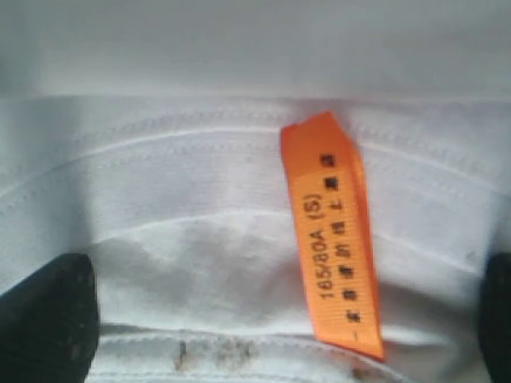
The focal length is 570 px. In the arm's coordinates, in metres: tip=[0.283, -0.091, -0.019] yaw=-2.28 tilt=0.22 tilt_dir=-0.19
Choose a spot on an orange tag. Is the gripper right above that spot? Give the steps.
Orange tag: pixel (331, 231)
Going straight down, the gripper lands at: (287, 289)
Gap right in the image ≈ 0.009 m
Gap up in the image ≈ 0.016 m
Image right, in the arm's axes = (cos(yaw), sin(yaw)) = (cos(-2.28), sin(-2.28)) = (-0.651, -0.759)
Image up, in the arm's axes = (-sin(yaw), cos(yaw)) = (0.759, -0.651)
Move = gap right · image right + gap up · image up = 0.009 · (-0.651, -0.759) + 0.016 · (0.759, -0.651) = (0.006, -0.017) m
Target = tip + move = (0.283, -0.091) + (0.006, -0.017) = (0.289, -0.108) m
Distance to move = √(0.006² + (-0.017)²) = 0.018 m
Lined up (within 0.02 m)? 0.018 < 0.02, so yes
